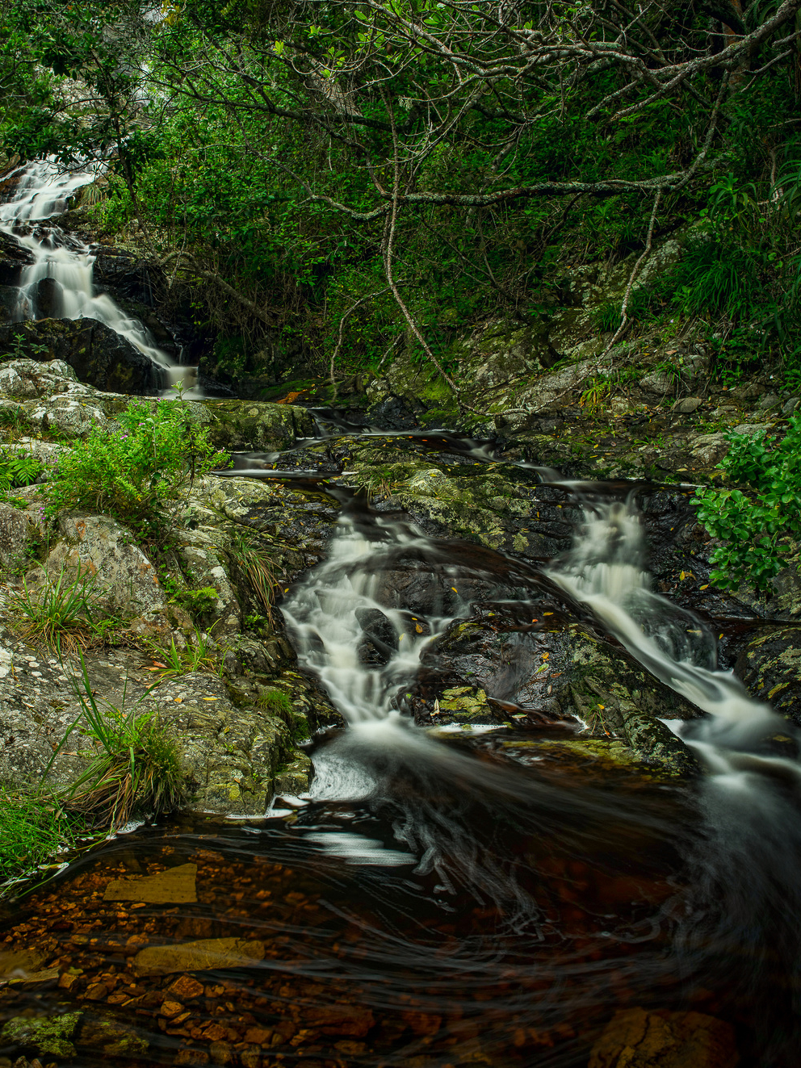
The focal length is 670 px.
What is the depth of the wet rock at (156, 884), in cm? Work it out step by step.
Edge pixels: (106, 886), (195, 884)
Actual span ≈ 35.9 cm
Span in the image = √((195 - 106)² + (886 - 884)²) = 89 px
Depth = focal length · actual span / span in the image = 670 · 35.9 / 89 = 270.3 cm
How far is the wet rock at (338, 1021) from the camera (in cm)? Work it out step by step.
Edge pixels: (302, 1016), (374, 1022)
Actual span ≈ 23.4 cm
Span in the image = √((374 - 302)² + (1022 - 1016)²) = 72 px
Depth = focal length · actual span / span in the image = 670 · 23.4 / 72 = 217.7 cm
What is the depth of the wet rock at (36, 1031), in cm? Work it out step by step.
Edge pixels: (4, 1023), (74, 1035)
Actual span ≈ 20.9 cm
Span in the image = √((74 - 4)² + (1035 - 1023)²) = 71 px
Depth = focal length · actual span / span in the image = 670 · 20.9 / 71 = 197.2 cm
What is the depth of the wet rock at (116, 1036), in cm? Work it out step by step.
Edge pixels: (80, 1027), (148, 1048)
Actual span ≈ 21.3 cm
Span in the image = √((148 - 80)² + (1048 - 1027)²) = 71 px
Depth = focal length · actual span / span in the image = 670 · 21.3 / 71 = 201.0 cm
